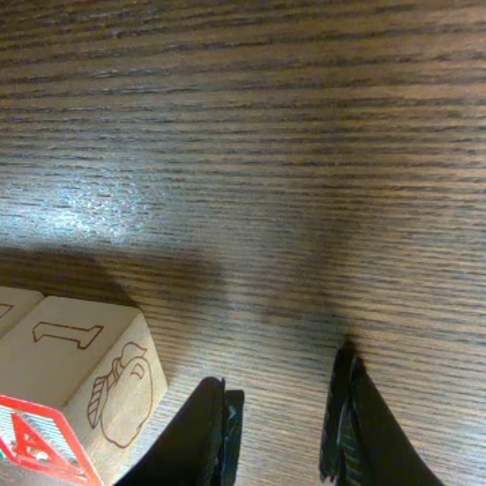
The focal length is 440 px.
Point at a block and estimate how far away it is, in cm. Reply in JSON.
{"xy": [64, 389], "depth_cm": 8.9}
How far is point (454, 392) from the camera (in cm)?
9.0
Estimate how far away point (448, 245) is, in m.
0.073
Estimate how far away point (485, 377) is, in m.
0.086
